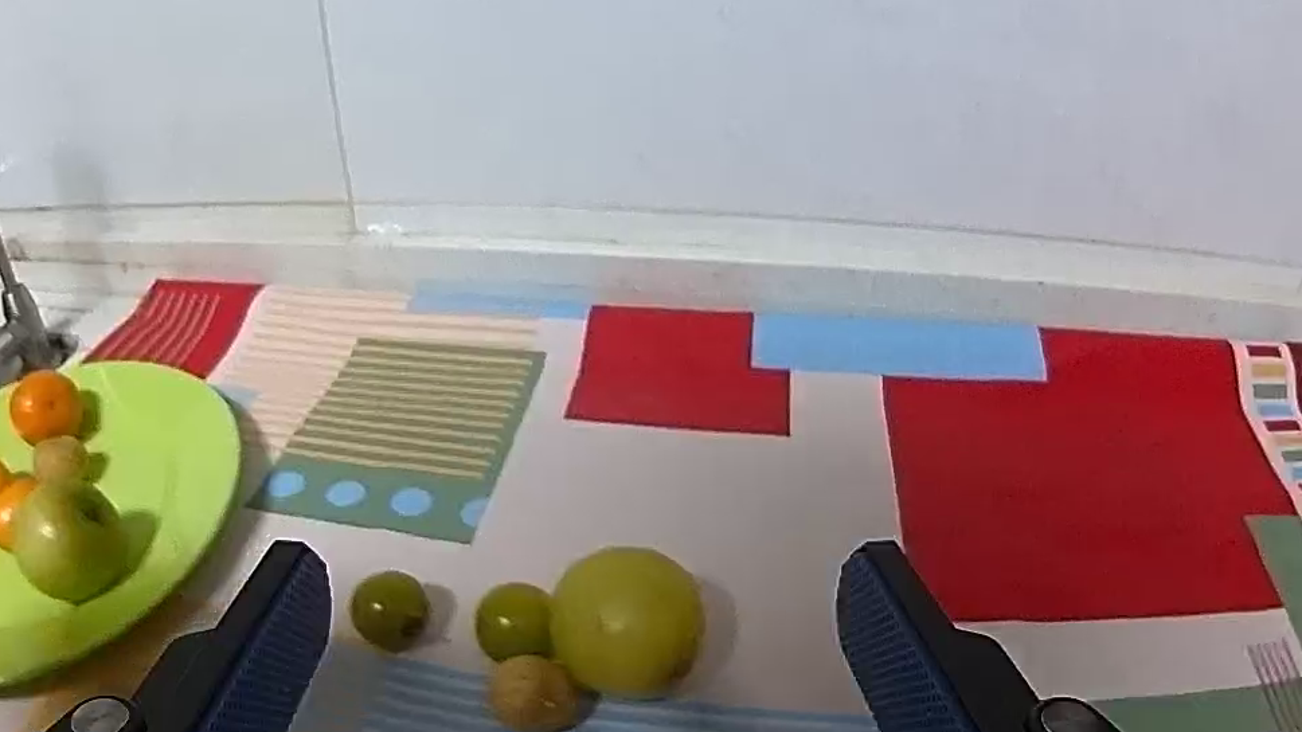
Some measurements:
Question: If the large green fruit at column 626, row 614 were moved halfway toward the green apple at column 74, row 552, would it then be left of the green apple in the camera's view?
Answer: No

Question: From the camera's viewpoint, should the green apple be moved left or right to close the sideways gap to the large green fruit at column 626, row 614?
Answer: Right

